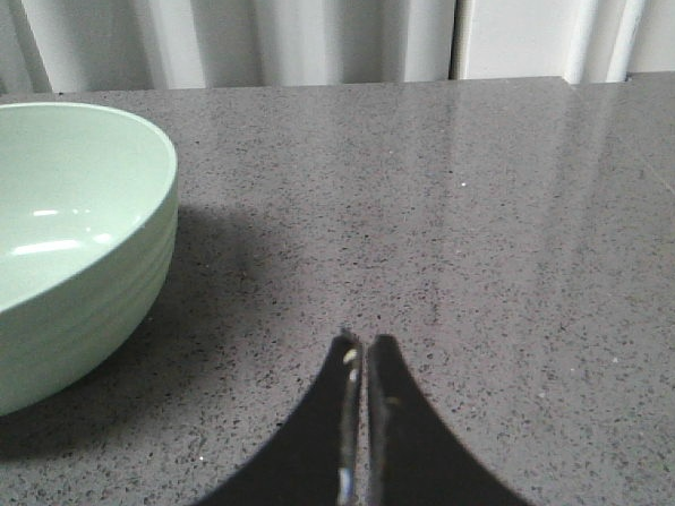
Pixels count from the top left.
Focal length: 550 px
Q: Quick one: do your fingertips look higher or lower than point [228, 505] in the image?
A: higher
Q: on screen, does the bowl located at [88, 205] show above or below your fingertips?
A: above
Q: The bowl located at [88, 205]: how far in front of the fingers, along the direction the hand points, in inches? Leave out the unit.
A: 9.4
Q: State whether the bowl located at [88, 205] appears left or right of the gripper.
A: left
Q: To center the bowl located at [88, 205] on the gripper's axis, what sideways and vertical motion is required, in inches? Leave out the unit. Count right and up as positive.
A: -6.8, -1.7
